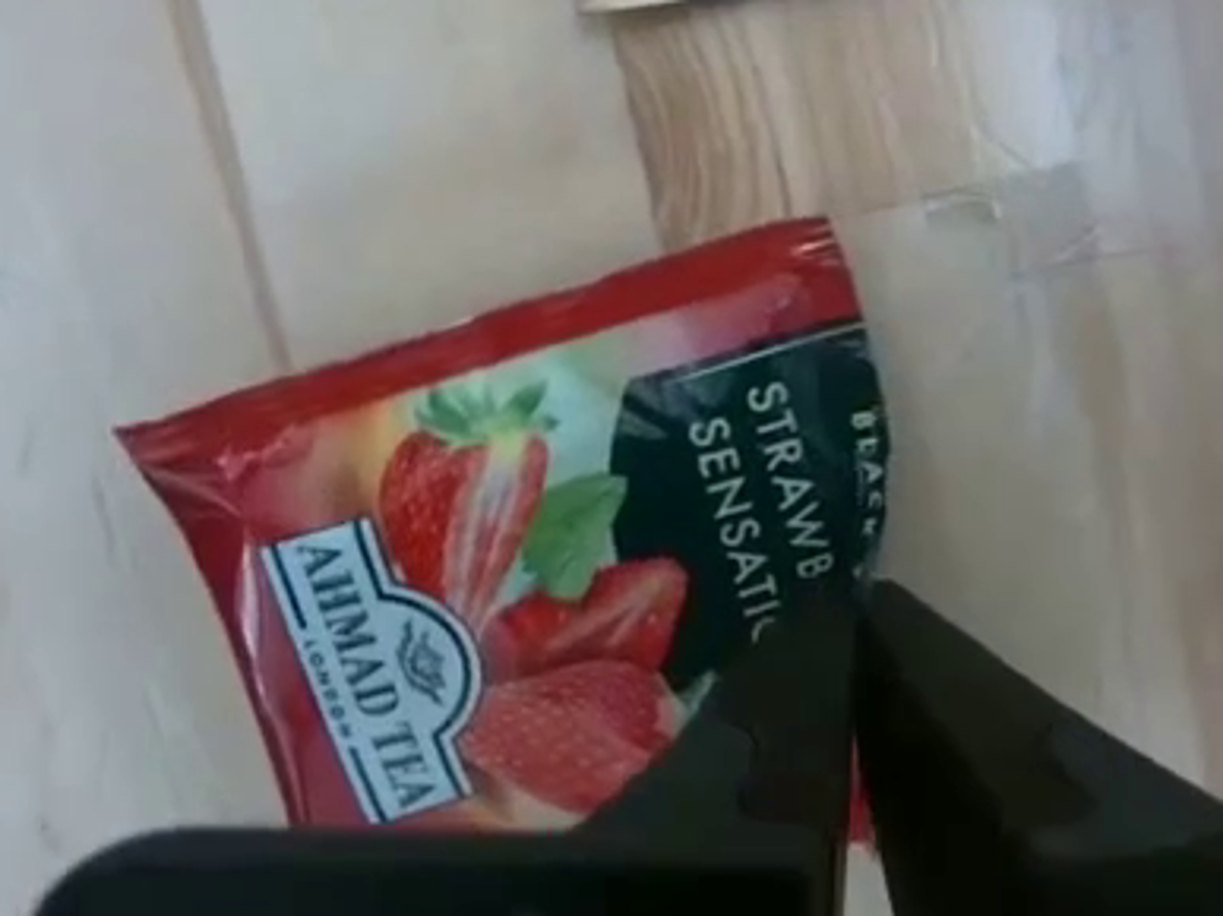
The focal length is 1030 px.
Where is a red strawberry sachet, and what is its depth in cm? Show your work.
Pixel: (513, 513)
Edges: (239, 661), (887, 456)
Apparent size = √((887 − 239)² + (661 − 456)²) = 680 px
True size ≈ 7.0 cm
Distance = focal length × true size ÷ apparent size = 1030 × 7.0 ÷ 680 = 10.6 cm
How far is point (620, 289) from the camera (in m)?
0.102
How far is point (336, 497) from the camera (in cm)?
10.3
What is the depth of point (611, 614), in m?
0.105
